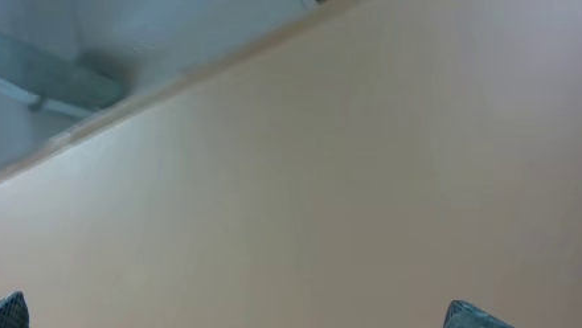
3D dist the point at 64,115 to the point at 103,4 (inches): 27.7
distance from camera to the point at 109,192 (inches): 25.1
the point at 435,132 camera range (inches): 20.7
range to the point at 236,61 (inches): 23.3
